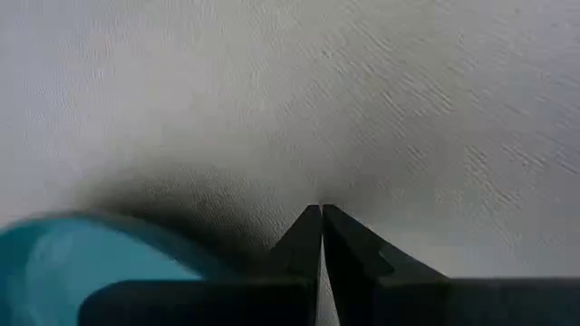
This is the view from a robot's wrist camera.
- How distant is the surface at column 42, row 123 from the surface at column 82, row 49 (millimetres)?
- About 49 millimetres apart.
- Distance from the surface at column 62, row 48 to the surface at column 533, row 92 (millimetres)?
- Estimated: 164 millimetres.
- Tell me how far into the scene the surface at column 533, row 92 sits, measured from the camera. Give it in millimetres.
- 78 millimetres or so.
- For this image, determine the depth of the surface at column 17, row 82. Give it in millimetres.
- It's 132 millimetres away.
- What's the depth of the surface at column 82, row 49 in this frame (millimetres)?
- Roughly 115 millimetres.
